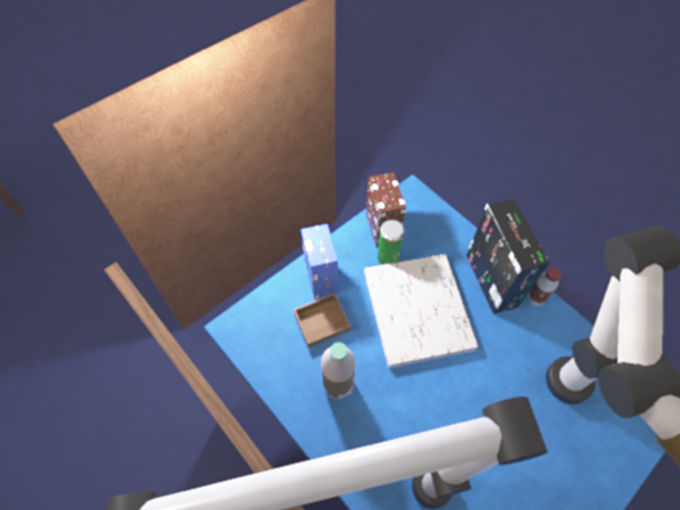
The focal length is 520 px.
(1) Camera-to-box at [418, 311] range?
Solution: 117.8 cm from the camera.
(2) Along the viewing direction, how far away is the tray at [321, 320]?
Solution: 118.9 cm from the camera.
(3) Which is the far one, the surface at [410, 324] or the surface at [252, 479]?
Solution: the surface at [410, 324]
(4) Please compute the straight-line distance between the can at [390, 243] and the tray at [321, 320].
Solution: 23.3 cm
